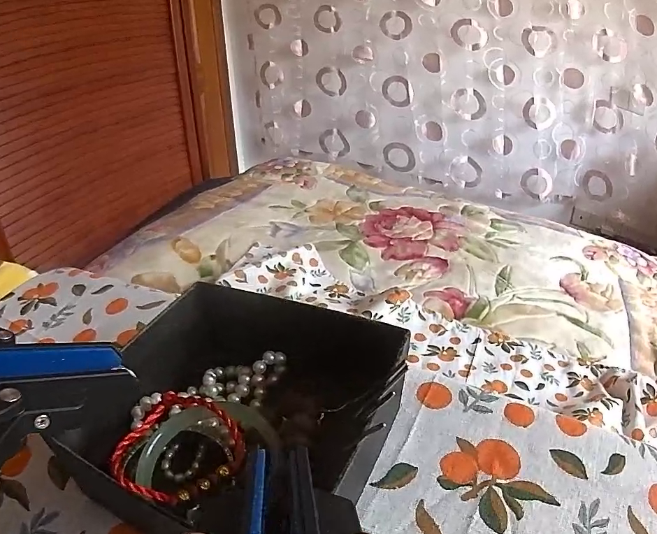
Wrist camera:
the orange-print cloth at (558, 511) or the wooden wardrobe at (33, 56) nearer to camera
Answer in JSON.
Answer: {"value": "orange-print cloth"}
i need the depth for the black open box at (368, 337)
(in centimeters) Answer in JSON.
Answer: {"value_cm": 20.5}
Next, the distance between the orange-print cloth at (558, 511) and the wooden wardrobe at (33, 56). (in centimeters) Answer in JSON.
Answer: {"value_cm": 111.4}
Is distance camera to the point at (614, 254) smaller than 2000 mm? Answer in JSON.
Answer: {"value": true}
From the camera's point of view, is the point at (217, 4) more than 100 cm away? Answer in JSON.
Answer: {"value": true}
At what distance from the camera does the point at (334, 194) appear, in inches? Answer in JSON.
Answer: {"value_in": 49.6}
